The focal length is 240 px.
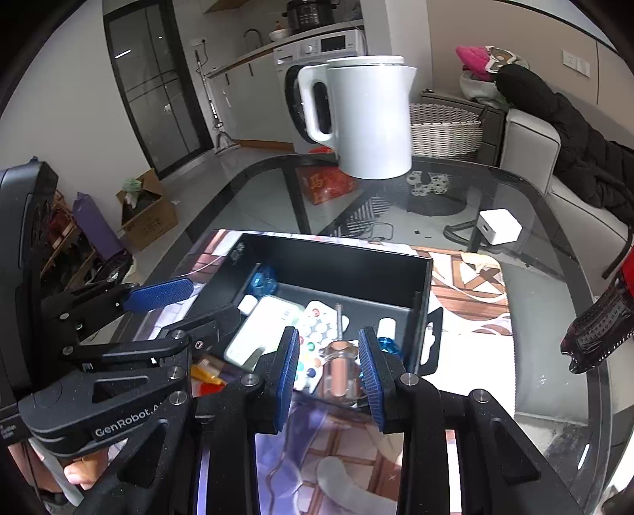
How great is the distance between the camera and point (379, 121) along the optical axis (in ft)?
1.075

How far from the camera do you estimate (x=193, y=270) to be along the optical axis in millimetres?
313

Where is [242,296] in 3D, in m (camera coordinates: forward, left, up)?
(0.232, 0.086, -0.022)

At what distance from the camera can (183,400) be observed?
0.201ft

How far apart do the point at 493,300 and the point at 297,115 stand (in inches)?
55.75

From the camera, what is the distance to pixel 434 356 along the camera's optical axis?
136 millimetres

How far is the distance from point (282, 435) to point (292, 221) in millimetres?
283

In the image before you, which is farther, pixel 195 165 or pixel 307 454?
pixel 195 165

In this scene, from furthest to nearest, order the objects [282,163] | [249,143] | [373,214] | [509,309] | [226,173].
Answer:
1. [249,143]
2. [226,173]
3. [282,163]
4. [373,214]
5. [509,309]

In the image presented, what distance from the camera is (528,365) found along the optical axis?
0.536 feet

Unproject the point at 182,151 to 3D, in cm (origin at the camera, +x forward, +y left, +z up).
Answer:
(186.6, 144.8, 122.8)

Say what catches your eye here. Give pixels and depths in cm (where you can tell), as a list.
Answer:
- white kettle (365, 115): 32.3 cm
- black box (337, 261): 20.9 cm
- pale green tin (262, 329): 21.3 cm
- clear handle (339, 368)
- white charger (499, 225): 25.8 cm

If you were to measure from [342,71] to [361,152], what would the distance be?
14.8 centimetres

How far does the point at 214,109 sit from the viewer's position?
5.962 ft

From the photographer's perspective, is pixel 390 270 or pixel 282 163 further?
pixel 282 163

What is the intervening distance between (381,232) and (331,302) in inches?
4.97

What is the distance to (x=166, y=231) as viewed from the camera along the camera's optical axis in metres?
1.267

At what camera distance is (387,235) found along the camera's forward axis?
1.002 ft
